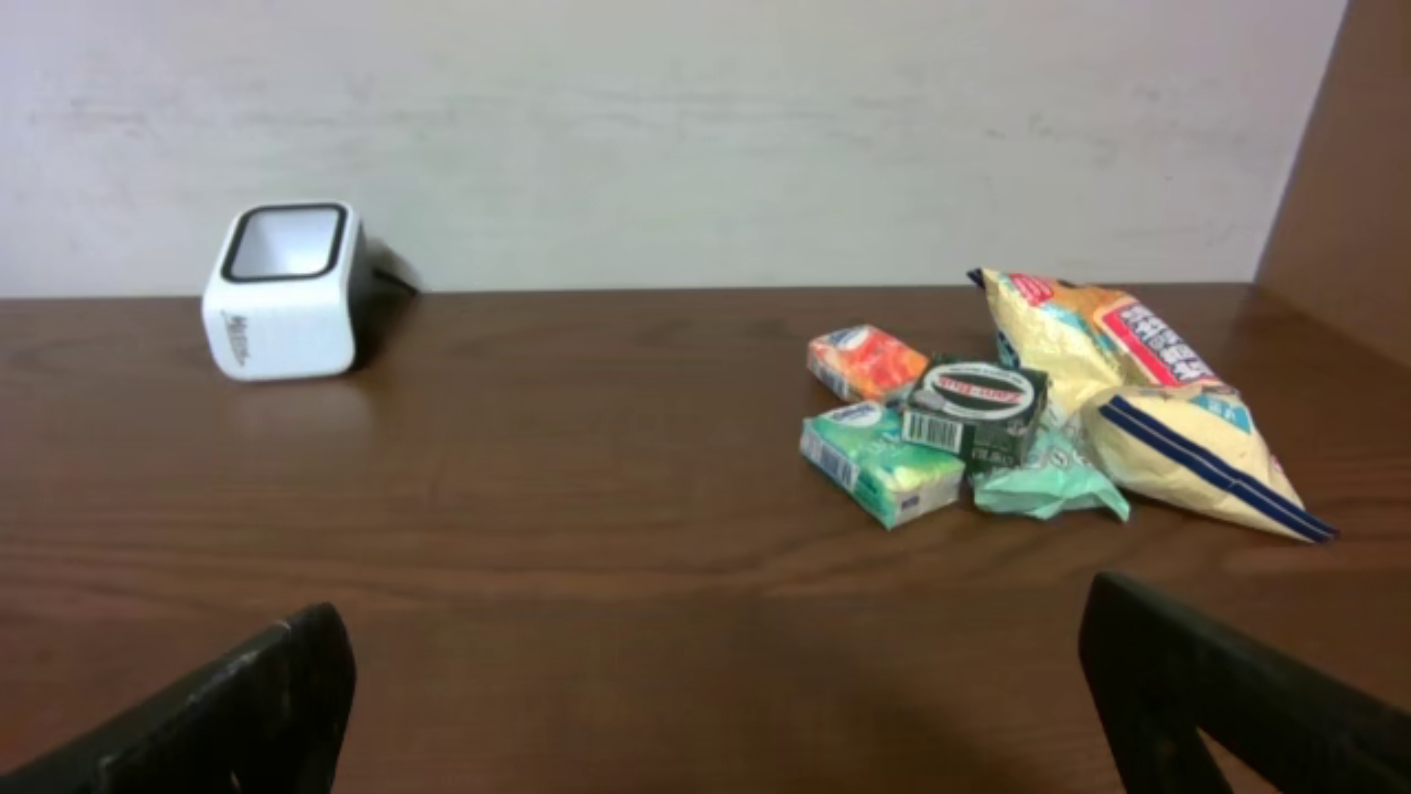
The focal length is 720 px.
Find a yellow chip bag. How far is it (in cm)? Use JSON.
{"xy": [1178, 448], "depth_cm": 34.1}
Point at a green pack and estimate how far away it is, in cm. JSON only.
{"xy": [898, 475], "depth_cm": 35.7}
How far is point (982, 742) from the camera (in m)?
0.262
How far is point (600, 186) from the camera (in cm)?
55.2
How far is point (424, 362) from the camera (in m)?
0.502
